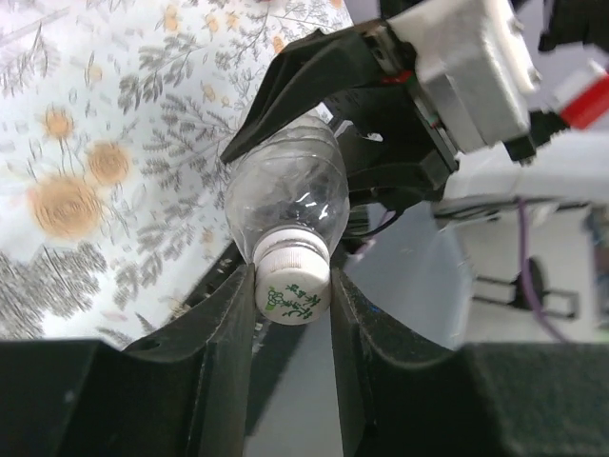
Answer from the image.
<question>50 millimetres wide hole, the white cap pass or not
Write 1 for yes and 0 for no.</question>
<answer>1</answer>
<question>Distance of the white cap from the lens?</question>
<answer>138 millimetres.</answer>
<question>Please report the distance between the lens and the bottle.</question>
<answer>168 millimetres.</answer>
